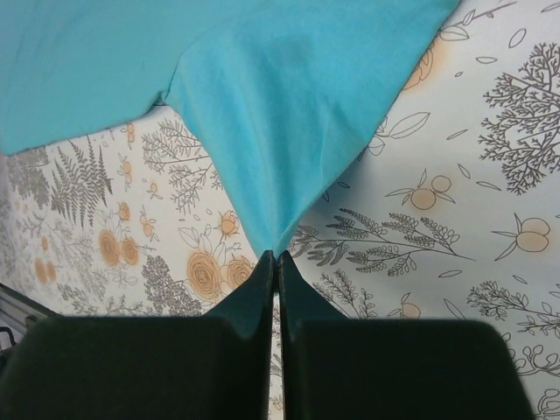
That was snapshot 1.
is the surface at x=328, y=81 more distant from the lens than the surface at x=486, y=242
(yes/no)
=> Yes
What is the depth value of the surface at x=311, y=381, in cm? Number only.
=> 3.0
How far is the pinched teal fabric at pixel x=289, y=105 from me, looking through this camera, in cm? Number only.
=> 18.5
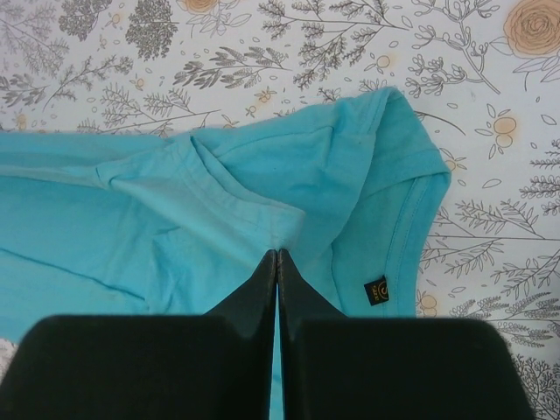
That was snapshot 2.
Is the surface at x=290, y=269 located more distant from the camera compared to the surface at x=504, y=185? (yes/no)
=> No
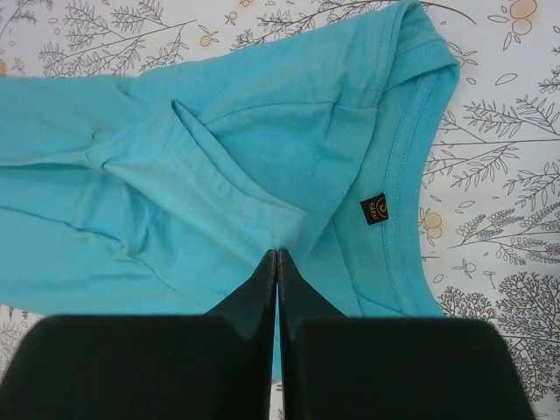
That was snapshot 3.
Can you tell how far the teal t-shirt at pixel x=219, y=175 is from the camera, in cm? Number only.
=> 21.9
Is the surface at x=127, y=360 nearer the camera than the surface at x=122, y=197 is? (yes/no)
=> Yes
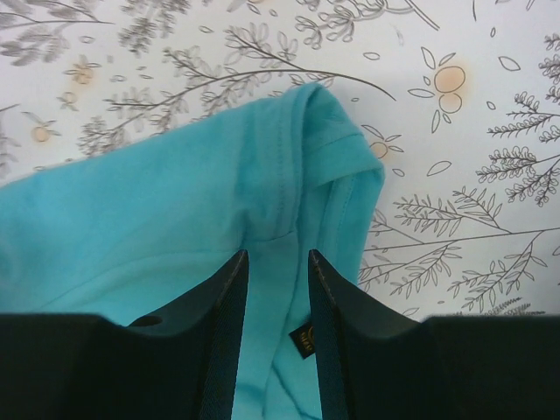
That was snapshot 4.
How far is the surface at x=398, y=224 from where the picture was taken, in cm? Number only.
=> 16.9
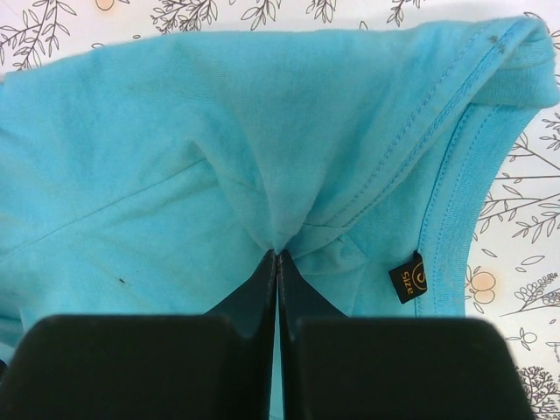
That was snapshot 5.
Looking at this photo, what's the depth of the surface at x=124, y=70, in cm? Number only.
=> 14.9
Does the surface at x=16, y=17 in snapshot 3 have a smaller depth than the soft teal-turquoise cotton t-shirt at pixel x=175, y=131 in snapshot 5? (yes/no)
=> No
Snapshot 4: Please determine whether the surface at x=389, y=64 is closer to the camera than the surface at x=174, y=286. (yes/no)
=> Yes
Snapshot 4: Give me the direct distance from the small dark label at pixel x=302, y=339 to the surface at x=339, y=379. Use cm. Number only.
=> 11.4
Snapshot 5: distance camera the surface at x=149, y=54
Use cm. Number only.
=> 14.6
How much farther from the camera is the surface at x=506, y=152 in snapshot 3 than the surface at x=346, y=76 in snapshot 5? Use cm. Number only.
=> 7.0
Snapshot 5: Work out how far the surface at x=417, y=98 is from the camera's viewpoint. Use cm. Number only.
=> 13.1
